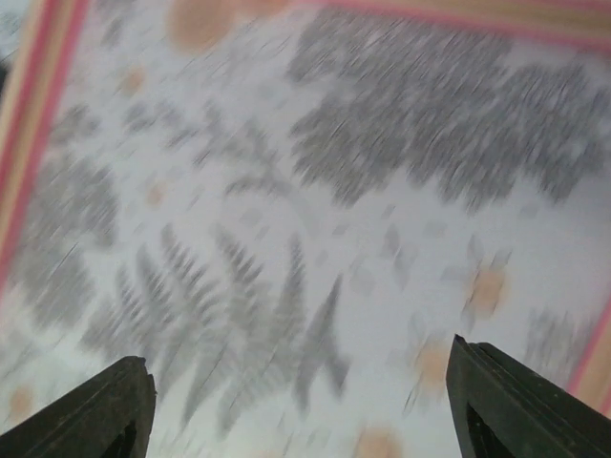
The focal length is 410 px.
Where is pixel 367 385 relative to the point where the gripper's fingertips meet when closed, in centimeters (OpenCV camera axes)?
(2.6, 3.0, 7.4)

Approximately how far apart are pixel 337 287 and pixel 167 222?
0.315 ft

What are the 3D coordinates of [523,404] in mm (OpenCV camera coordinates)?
(35, 29, 67)

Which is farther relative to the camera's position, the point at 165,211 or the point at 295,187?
the point at 165,211

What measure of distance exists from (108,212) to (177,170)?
0.052 m

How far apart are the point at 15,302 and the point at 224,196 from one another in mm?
166

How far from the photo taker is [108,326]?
0.222 m

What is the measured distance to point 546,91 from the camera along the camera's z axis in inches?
5.93

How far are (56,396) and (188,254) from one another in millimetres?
127

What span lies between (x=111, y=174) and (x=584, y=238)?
8.83 inches

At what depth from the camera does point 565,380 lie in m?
0.144

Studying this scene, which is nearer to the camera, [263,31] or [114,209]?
[263,31]

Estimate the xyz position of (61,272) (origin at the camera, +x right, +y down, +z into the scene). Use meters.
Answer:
(-0.145, 0.026, 0.237)

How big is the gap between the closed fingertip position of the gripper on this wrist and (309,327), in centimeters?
8.4

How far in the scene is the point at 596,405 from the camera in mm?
139

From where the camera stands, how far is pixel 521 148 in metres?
0.153

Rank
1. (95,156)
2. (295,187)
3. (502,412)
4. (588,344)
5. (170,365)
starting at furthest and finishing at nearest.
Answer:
(95,156) → (170,365) → (295,187) → (588,344) → (502,412)

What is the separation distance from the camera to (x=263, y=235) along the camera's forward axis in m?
0.189

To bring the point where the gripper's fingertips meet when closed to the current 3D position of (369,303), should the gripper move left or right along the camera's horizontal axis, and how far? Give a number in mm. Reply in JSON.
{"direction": "right", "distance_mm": 28}

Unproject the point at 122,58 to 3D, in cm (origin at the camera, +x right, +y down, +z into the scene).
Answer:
(-10.3, -9.6, 22.7)

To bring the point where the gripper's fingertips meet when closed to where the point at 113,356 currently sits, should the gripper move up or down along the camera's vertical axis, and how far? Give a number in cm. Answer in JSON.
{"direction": "down", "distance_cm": 3.5}

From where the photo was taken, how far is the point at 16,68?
9.41 inches

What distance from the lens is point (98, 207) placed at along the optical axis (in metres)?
0.228

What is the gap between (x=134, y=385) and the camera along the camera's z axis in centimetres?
8.4

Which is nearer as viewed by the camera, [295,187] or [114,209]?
[295,187]

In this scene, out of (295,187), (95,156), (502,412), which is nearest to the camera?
(502,412)

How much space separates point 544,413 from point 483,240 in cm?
10.1
